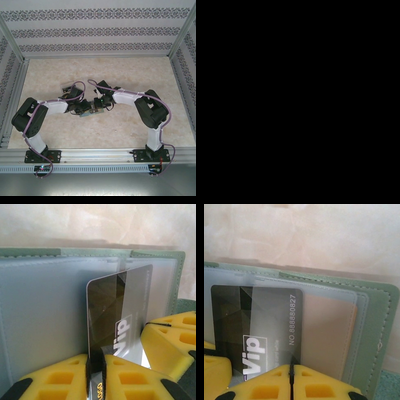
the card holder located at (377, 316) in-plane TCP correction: 4 cm to the right, 4 cm up
